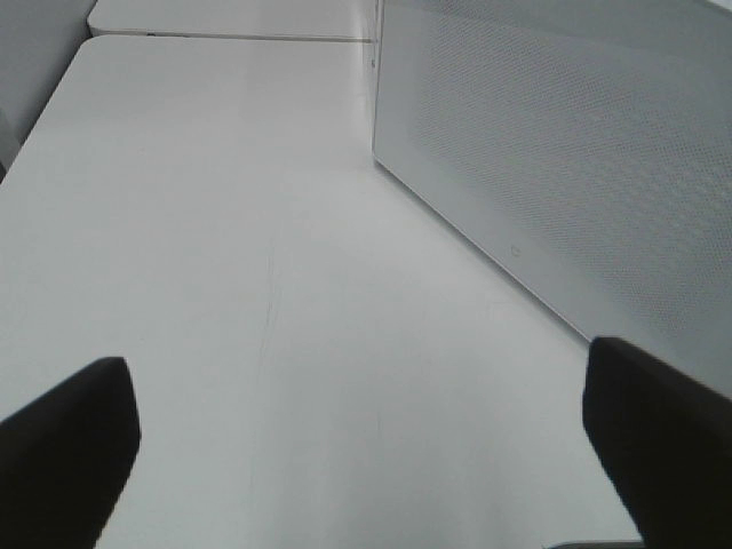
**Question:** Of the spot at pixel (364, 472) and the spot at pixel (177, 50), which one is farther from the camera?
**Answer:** The spot at pixel (177, 50).

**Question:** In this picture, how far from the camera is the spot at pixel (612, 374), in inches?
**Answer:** Approximately 4.3 inches.

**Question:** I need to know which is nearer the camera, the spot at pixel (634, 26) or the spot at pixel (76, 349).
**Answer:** The spot at pixel (634, 26).

